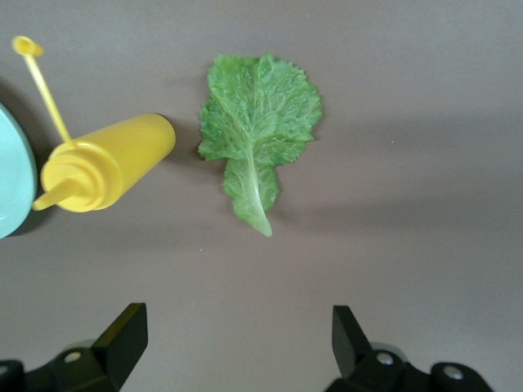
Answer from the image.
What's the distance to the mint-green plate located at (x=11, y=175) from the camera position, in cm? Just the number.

34.8

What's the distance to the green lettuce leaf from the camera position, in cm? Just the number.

30.0

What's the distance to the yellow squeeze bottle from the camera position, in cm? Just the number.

19.5

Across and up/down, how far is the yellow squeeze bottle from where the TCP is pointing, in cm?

left 8.6; up 7.4

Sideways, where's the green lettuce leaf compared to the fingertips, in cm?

right 0.7

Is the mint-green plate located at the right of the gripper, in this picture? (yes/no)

no

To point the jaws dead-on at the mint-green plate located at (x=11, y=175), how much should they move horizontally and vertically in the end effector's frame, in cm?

left 26.8; up 6.2

